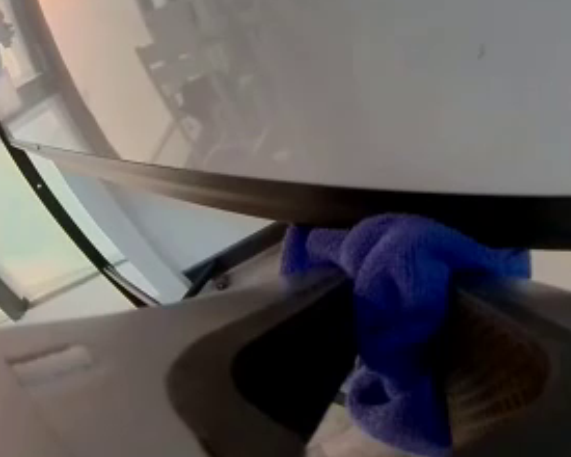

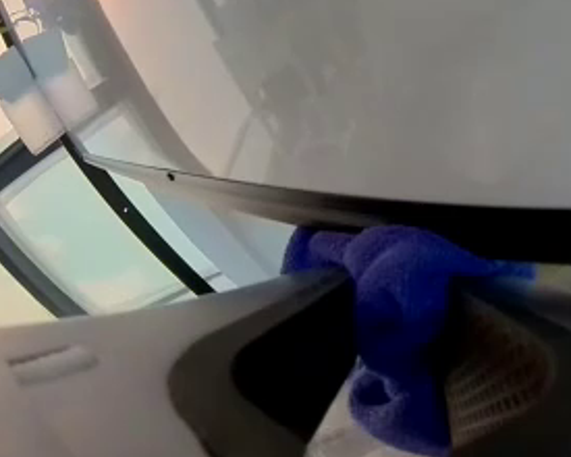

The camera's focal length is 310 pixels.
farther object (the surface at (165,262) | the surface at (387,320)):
the surface at (165,262)
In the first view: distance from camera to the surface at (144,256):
1.25 metres
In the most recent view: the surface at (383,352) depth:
0.11 metres
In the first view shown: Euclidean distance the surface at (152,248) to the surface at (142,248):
0.04 metres
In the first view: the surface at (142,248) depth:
1.22 metres
